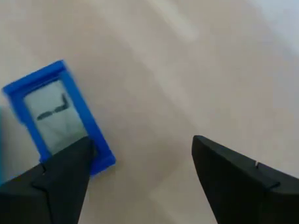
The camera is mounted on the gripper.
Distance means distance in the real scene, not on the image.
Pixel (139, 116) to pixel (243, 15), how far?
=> 10.3cm
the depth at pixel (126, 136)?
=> 12.6cm
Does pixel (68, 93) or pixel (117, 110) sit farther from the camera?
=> Pixel (117, 110)
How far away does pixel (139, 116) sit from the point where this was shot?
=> 13.0cm
